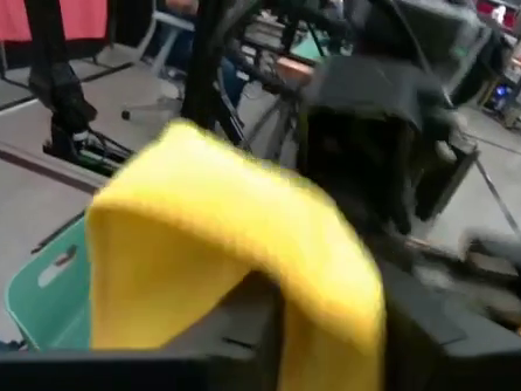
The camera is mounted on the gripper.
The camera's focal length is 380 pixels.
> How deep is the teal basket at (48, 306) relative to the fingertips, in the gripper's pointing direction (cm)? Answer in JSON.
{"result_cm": 25.2}
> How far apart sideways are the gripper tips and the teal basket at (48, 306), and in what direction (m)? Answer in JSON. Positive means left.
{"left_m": 0.262}
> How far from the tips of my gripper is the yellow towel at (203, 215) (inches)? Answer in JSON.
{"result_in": 1.5}
